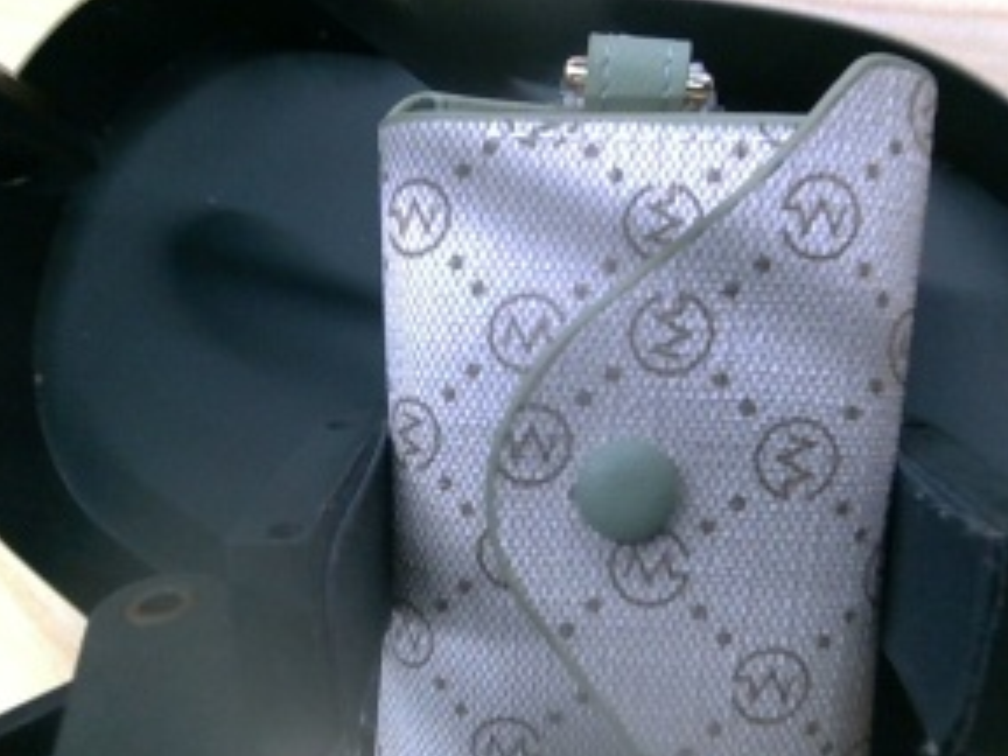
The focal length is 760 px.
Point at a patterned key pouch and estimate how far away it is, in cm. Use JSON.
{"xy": [649, 260], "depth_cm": 7.6}
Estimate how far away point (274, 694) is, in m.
0.07
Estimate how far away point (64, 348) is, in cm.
23.4
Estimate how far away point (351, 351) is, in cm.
18.0
